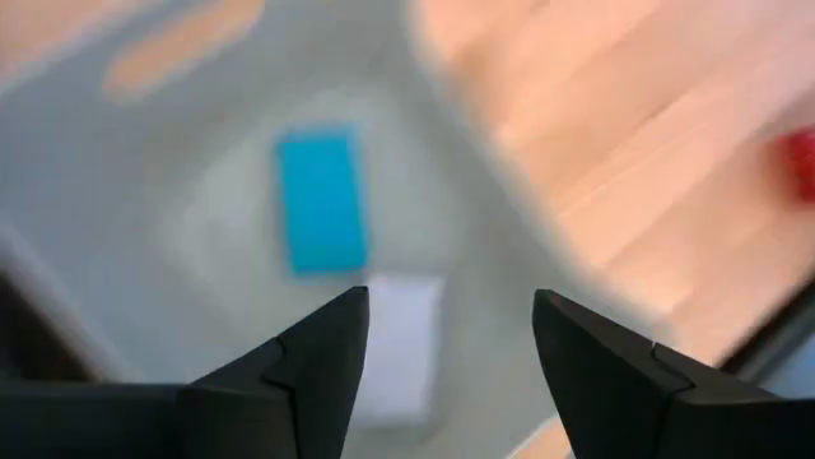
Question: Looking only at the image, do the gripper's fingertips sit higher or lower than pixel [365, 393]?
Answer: Higher

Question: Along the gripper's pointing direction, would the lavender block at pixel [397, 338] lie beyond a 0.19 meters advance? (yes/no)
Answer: No

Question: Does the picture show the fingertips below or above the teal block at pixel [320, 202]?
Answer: Below

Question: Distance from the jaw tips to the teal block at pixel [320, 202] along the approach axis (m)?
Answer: 0.075

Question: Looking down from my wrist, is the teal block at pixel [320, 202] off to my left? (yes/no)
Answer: Yes

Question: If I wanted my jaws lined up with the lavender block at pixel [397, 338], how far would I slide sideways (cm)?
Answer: 1.7 to the left

